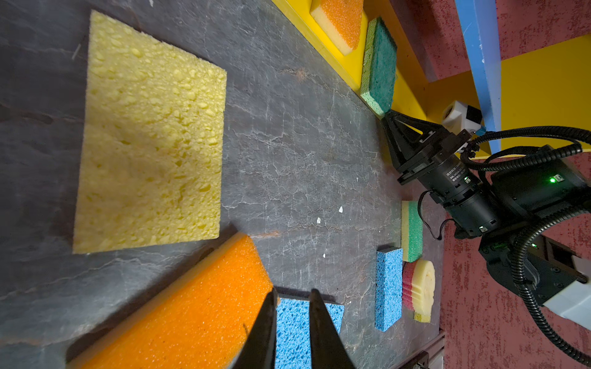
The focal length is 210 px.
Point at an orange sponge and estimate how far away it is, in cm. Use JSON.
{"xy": [189, 328], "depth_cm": 13.7}
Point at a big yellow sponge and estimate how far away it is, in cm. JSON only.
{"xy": [150, 186], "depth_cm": 12.6}
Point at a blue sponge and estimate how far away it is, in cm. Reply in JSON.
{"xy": [388, 268], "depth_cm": 35.6}
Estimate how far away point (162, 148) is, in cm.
13.1
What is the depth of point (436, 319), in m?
0.62
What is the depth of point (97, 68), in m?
0.11
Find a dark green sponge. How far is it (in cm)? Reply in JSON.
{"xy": [378, 76], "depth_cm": 30.4}
